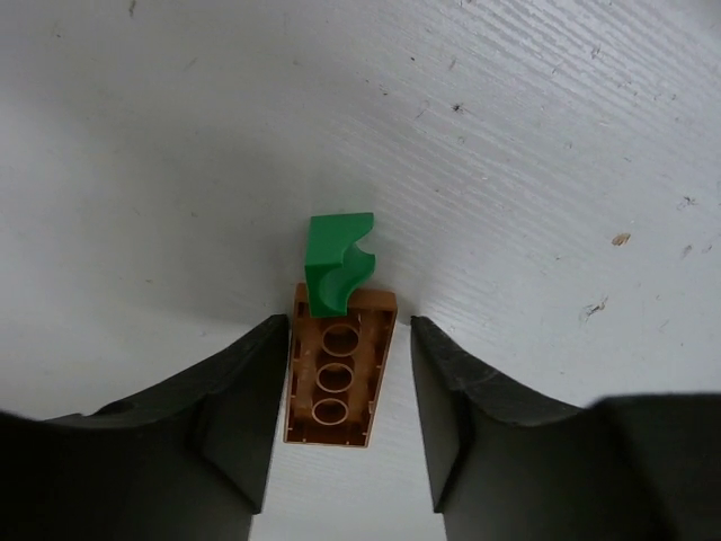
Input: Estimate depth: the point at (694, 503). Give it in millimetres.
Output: 29 mm
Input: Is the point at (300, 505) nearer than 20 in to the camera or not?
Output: yes
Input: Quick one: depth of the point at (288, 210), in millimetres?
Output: 132 mm
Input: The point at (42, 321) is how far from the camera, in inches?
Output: 5.7 in
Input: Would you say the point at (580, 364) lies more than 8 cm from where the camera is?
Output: yes
